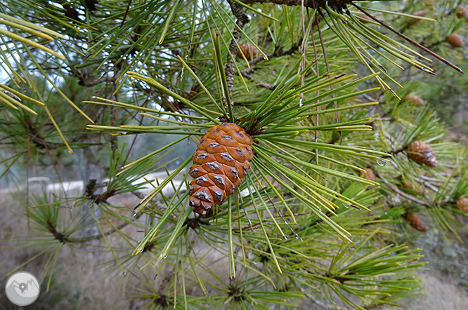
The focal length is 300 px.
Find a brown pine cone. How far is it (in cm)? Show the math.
Position in the image: (218, 166)
Opposite edges: (198, 213), (237, 125)
Apparent span = sqrt((237 - 198)^2 + (213 - 125)^2) = 96 px
Actual span ≈ 7.2 cm
Distance from the camera = focal length * actual span / apparent span = 300 * 7.2 / 96 = 22.5 cm
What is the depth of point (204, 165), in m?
0.221
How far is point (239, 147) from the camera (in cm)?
22.5
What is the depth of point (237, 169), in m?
0.224
